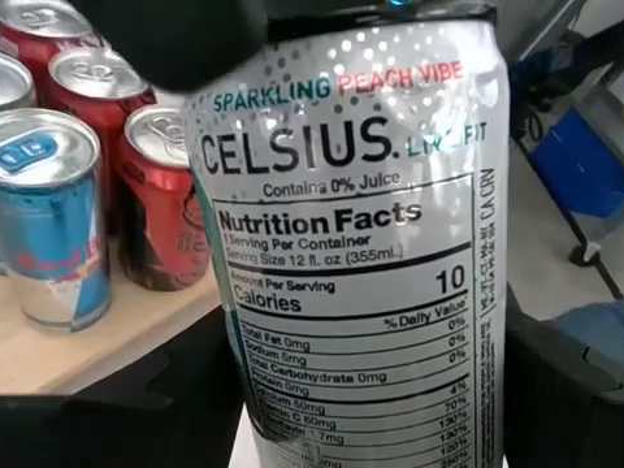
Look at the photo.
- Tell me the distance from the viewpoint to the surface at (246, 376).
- About 7.8 cm.
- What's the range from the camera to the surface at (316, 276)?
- About 6.3 cm.
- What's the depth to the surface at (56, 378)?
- About 25.0 cm.
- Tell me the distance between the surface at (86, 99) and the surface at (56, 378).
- About 16.6 cm.
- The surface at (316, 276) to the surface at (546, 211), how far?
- About 274.6 cm.
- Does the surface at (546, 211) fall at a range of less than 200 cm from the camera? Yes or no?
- No.
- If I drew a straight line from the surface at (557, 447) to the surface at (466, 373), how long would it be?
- About 1.7 cm.
